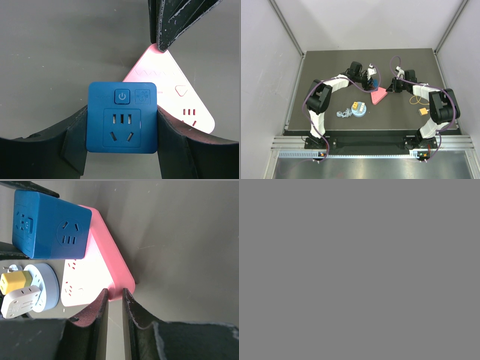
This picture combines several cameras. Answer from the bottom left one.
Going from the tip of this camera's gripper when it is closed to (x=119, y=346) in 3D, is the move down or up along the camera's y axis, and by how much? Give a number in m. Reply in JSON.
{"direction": "down", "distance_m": 0.091}

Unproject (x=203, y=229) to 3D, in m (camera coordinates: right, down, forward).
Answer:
(0.078, -0.039, 0.134)

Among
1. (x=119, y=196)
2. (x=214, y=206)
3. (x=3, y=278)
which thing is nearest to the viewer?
(x=214, y=206)

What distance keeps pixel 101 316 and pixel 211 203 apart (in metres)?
0.134

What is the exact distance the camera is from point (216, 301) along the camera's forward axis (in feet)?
0.445

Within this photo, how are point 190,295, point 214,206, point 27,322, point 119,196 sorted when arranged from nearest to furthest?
1. point 27,322
2. point 214,206
3. point 190,295
4. point 119,196

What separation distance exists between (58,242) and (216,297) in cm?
16.3

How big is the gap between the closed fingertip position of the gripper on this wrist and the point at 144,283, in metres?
0.045

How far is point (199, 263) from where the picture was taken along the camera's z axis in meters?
0.140

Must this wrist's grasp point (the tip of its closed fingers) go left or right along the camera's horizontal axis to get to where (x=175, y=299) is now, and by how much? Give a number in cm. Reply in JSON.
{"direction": "right", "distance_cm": 6.5}

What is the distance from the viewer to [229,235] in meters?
0.124

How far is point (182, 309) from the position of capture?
15.5 centimetres

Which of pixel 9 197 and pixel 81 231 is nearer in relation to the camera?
pixel 81 231

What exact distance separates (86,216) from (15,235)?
3.19 inches

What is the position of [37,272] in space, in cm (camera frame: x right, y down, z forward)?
(-15.7, 0.2, 27.9)

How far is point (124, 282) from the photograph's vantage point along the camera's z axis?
159 millimetres

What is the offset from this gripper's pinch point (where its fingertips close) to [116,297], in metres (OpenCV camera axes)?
(0.000, 0.007, 0.008)

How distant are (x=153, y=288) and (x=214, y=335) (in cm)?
14.0

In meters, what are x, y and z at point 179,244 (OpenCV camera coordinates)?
(0.061, -0.028, 0.149)

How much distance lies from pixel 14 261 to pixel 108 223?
0.371 metres

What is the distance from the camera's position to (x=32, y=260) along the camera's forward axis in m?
0.349

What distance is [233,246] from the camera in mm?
123

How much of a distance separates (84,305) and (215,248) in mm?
205

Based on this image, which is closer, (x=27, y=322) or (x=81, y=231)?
(x=27, y=322)

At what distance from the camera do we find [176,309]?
15.9cm

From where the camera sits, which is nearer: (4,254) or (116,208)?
(4,254)

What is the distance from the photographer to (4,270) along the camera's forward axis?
1.588ft
